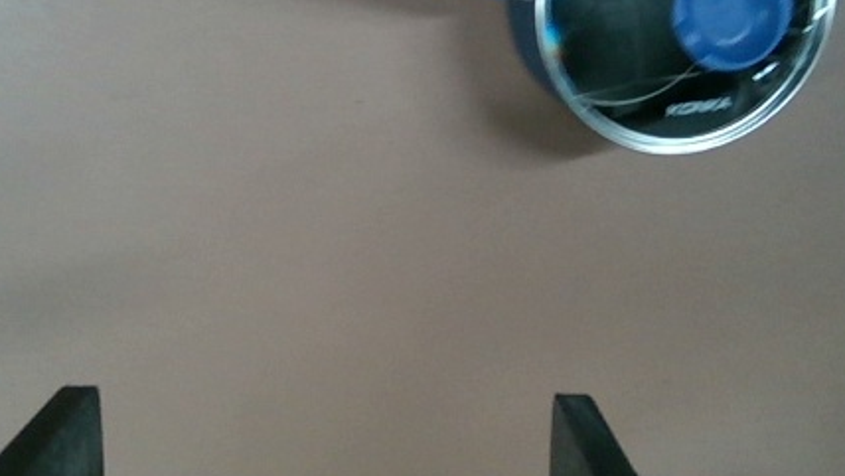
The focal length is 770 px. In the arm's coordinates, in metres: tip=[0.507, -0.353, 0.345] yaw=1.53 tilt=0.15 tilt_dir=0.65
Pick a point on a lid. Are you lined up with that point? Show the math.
Lid: pixel (642, 48)
Spot straight below the gripper: (309, 136)
Gap right in the image ≈ 0.188 m
Gap up in the image ≈ 0.060 m
Image right, in the arm's axes = (cos(yaw), sin(yaw)) = (cos(1.53), sin(1.53)) = (0.041, 0.999)
Image up, in the arm's axes = (-sin(yaw), cos(yaw)) = (-0.999, 0.041)
Move = gap right × image right + gap up × image up = 0.188 × (0.041, 0.999) + 0.060 × (-0.999, 0.041) = (-0.052, 0.190) m
Goal = tip + move = (0.507, -0.353) + (-0.052, 0.190) = (0.455, -0.163) m
Distance to move = √((-0.052)² + 0.190²) = 0.197 m
Lined up (within 0.02 m)? 0.197 ≥ 0.02, so no
